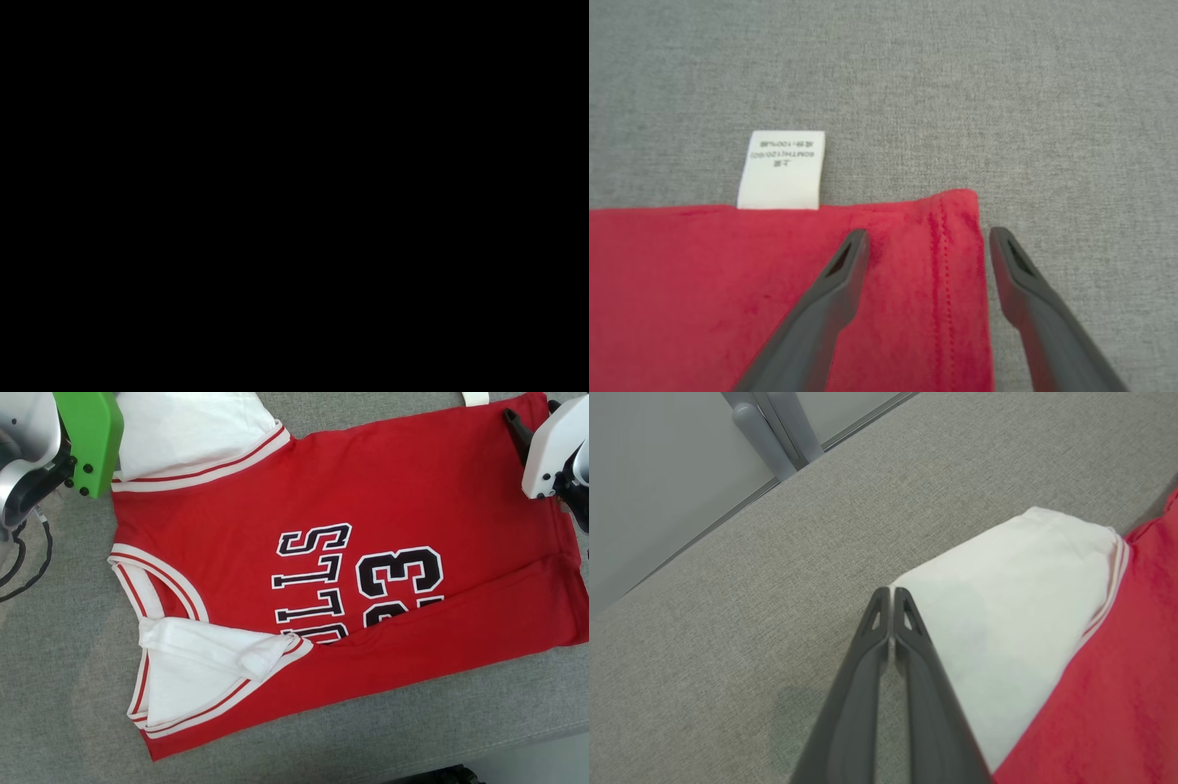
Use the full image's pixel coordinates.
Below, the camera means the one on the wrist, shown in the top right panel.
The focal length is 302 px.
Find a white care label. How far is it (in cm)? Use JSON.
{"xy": [781, 170], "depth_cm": 10.5}
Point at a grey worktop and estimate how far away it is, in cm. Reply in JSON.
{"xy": [1136, 147], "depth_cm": 13.4}
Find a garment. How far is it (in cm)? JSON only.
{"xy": [649, 299], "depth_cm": 9.3}
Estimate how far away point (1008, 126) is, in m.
0.13
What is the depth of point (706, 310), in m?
0.09
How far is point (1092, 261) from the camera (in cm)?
11.7
